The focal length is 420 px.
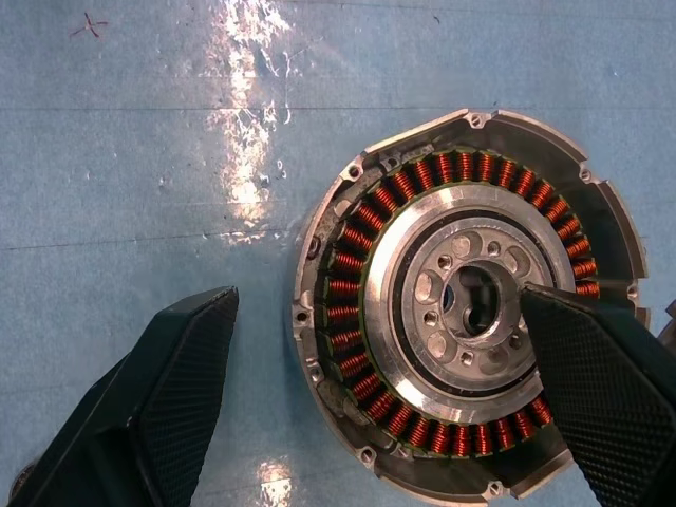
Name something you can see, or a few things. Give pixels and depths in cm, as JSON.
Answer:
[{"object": "motor housing", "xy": [465, 307], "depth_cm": 11.6}]

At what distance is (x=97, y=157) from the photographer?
11.5 centimetres

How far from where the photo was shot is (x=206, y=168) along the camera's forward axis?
0.397ft

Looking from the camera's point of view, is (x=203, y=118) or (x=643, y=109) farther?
(x=643, y=109)

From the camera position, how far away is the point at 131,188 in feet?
0.381

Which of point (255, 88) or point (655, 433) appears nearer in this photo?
point (655, 433)

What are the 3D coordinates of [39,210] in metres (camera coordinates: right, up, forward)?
(-0.077, 0.011, 0.110)

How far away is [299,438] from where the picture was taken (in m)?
0.124

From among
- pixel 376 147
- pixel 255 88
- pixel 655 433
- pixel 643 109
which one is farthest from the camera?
pixel 643 109

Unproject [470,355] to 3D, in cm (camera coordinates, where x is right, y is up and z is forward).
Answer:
(3.7, -2.7, 11.0)

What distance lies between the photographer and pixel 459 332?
0.376 ft

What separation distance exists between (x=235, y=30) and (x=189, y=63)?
0.71 inches

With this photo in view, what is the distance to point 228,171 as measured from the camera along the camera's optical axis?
12.2 centimetres

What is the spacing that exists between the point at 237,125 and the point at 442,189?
0.063m

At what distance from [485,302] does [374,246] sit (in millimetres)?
35

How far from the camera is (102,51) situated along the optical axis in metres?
0.117

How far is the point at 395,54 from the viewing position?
0.141m

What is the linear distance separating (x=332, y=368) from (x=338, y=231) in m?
0.034
